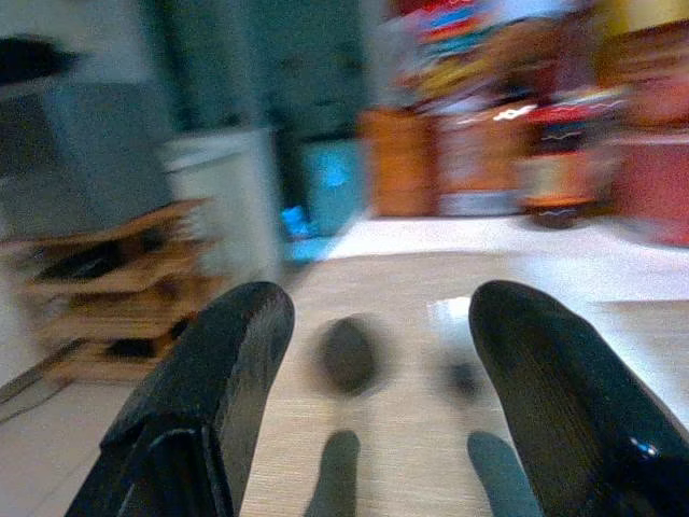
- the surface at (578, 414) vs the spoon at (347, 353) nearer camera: the surface at (578, 414)
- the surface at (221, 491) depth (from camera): 63 mm
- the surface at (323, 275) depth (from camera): 362 mm
